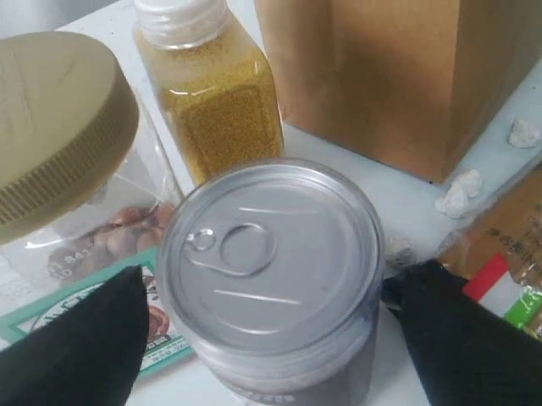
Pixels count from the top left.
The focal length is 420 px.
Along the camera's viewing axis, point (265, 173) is 154 mm out.
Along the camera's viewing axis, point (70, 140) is 123 mm out.
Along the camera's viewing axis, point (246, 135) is 206 mm out.
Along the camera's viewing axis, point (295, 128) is 342 mm out.
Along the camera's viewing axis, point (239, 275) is 131 mm out.
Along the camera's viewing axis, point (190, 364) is 236 mm out.
